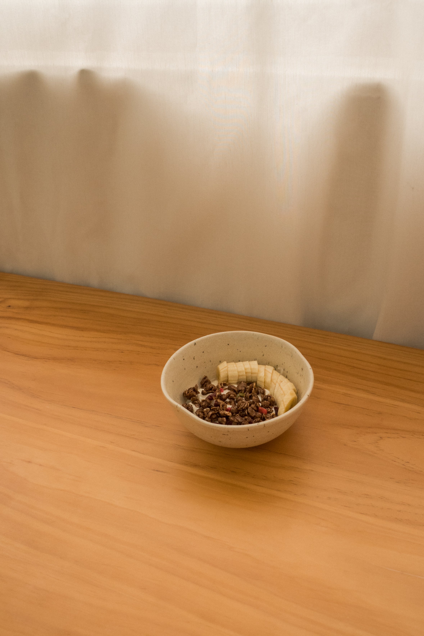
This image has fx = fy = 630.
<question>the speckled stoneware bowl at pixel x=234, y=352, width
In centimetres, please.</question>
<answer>14.9 cm</answer>
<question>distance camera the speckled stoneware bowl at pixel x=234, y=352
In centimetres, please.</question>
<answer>65.9 cm</answer>
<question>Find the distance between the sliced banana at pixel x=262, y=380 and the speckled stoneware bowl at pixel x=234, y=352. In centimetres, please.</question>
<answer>4.8 cm</answer>
